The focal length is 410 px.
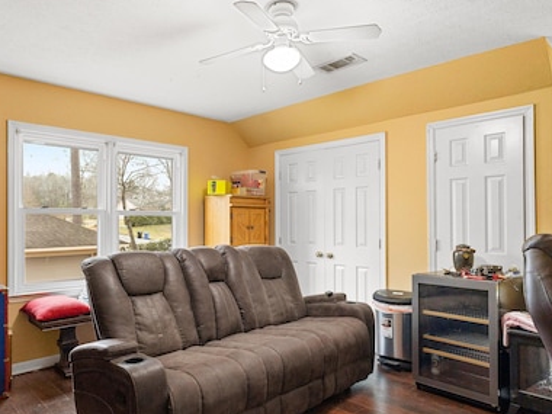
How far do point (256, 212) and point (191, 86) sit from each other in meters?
1.86

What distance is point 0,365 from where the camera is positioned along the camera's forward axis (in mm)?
2810

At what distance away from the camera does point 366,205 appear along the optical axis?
466cm

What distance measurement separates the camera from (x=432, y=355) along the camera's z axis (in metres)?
3.40

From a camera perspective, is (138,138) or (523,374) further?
(138,138)

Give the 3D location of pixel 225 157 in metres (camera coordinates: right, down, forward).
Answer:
(-0.71, -0.66, 5.53)

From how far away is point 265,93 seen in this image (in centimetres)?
443

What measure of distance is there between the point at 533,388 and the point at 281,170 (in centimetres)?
351

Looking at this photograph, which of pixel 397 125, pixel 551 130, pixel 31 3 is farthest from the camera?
pixel 397 125

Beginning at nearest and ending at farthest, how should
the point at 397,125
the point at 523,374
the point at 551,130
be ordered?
the point at 523,374, the point at 551,130, the point at 397,125

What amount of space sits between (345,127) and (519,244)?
6.90 ft

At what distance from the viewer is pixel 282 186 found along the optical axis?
5462 mm

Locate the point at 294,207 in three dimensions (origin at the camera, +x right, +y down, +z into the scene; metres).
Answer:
(0.20, 0.01, 5.31)

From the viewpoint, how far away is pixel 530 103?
3727 mm

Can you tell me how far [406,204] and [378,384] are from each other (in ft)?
6.01

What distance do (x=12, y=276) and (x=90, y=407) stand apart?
1.95 m

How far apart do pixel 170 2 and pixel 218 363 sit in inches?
85.2

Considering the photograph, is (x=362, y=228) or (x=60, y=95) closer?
(x=60, y=95)

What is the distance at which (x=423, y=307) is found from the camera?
3.44m

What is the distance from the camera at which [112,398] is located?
193 centimetres

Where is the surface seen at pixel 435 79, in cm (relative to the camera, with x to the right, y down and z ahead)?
(138, -112, 391)

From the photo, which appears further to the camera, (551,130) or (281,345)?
(551,130)

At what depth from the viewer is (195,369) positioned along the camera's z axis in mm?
2131
